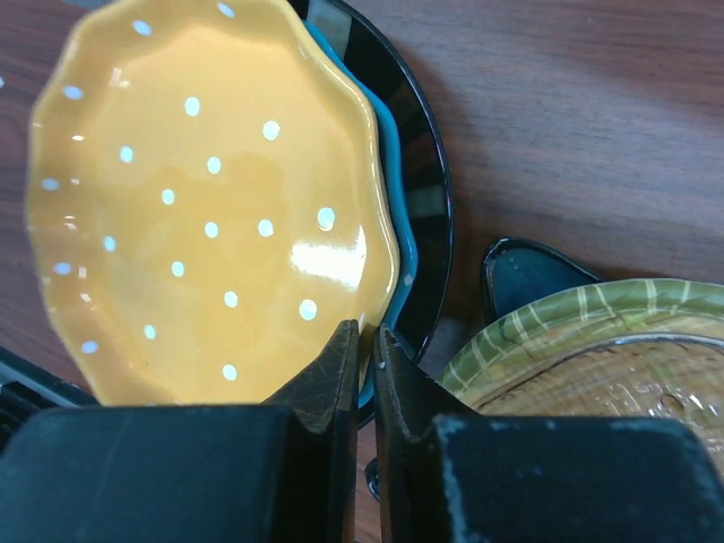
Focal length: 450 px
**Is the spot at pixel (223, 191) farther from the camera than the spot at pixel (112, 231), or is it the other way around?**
the spot at pixel (112, 231)

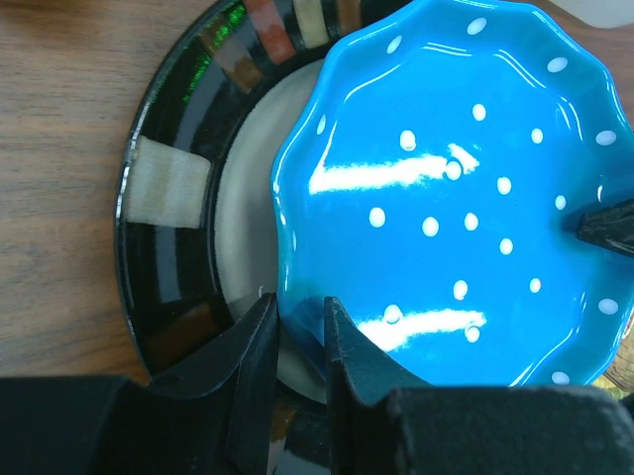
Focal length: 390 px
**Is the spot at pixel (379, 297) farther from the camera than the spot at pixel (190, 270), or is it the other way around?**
the spot at pixel (379, 297)

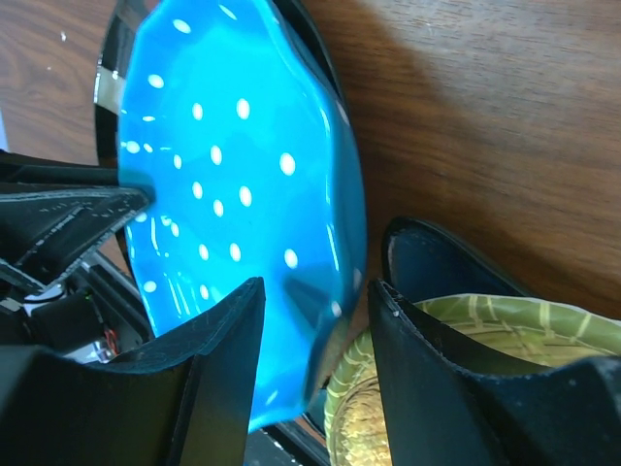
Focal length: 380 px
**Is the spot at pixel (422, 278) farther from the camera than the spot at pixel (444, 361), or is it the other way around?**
the spot at pixel (422, 278)

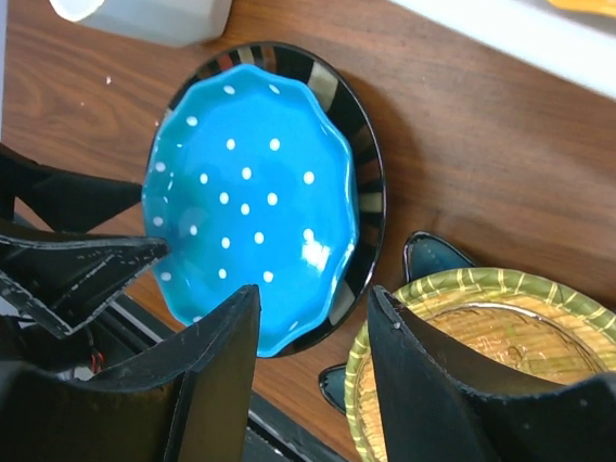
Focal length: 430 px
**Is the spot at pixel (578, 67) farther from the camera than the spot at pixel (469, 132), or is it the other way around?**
the spot at pixel (469, 132)

